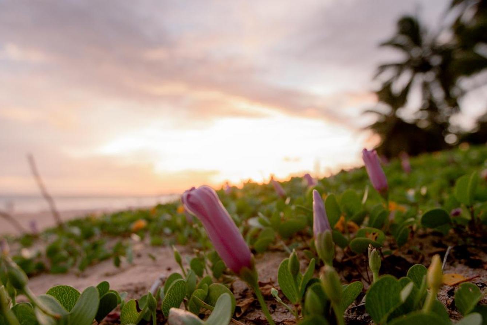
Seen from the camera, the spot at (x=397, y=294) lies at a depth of 184 millimeters.
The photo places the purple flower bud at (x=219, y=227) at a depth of 196 millimeters.
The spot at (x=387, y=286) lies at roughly 185 millimeters from the camera.
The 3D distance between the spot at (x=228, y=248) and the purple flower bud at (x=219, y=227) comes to 12 millimeters.
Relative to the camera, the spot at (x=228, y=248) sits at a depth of 197 millimeters.
